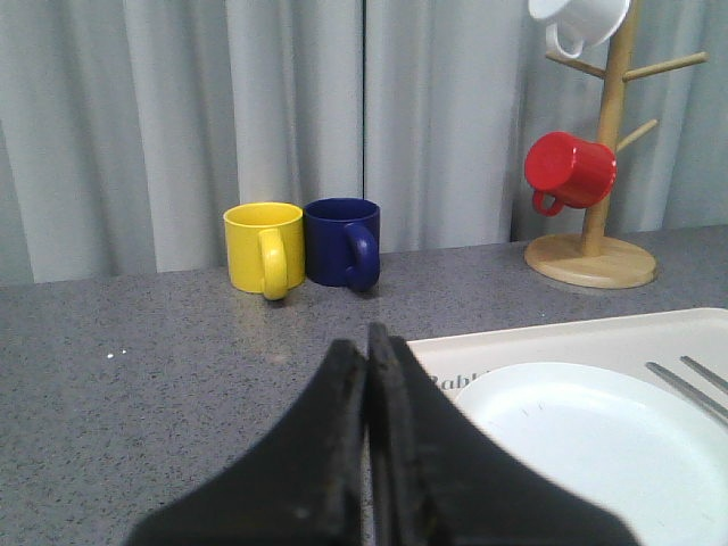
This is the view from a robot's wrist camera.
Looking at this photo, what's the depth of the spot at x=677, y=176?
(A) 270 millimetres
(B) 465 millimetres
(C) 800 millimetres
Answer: C
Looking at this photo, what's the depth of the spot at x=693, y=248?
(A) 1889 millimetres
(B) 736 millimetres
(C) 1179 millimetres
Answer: B
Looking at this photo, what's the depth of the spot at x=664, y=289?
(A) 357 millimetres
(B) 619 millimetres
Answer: B
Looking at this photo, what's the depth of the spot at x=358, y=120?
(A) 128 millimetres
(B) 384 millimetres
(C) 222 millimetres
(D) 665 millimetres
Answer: D
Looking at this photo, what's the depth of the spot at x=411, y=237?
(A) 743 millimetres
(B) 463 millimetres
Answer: A
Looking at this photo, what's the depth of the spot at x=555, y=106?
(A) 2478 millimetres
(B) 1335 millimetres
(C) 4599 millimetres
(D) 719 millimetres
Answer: D
